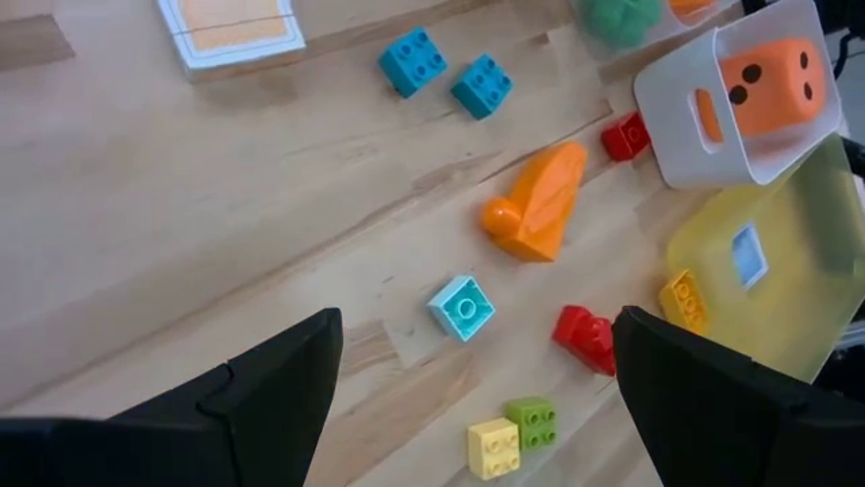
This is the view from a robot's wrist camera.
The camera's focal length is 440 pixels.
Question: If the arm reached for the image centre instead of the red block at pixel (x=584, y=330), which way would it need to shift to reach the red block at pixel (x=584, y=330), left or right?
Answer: right

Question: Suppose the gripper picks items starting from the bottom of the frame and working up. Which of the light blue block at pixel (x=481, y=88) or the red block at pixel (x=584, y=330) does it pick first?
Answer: the red block

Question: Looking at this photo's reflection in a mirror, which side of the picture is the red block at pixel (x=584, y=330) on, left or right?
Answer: left

